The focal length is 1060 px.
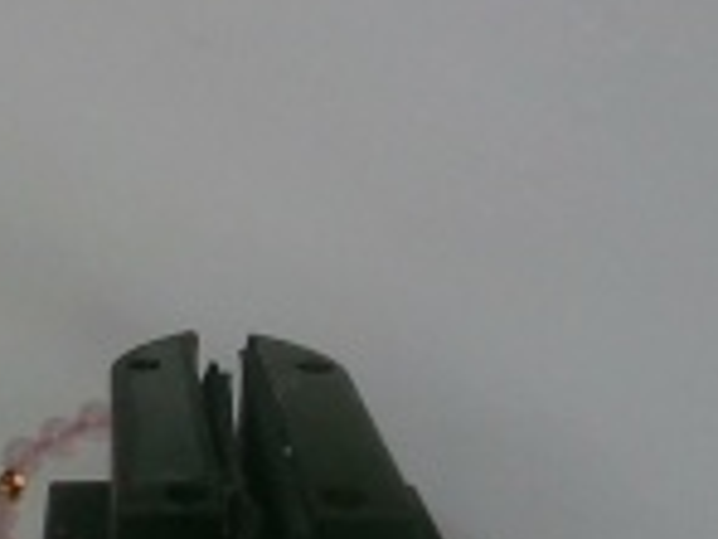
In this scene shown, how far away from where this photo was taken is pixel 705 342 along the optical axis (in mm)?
196

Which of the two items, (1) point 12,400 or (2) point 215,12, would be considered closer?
(1) point 12,400

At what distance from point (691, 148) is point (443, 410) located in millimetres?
79

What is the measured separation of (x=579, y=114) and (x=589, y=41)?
0.020 m

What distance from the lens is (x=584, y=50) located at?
22.9 centimetres

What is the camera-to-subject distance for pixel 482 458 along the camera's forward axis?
17.4 cm

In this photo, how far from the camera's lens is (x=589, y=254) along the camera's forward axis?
201 mm

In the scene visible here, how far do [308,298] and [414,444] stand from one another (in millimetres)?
31

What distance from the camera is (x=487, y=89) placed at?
0.715 feet

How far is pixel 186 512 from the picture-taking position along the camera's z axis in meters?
0.076

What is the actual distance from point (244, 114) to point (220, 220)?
2.5 cm

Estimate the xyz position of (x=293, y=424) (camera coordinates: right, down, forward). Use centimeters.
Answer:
(-0.6, 1.3, 8.8)

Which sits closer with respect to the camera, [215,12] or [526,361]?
[526,361]

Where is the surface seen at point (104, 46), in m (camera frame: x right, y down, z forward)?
(-0.049, -0.043, 0.203)

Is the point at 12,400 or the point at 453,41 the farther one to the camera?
the point at 453,41

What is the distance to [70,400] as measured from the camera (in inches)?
6.39

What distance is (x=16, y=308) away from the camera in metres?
0.169
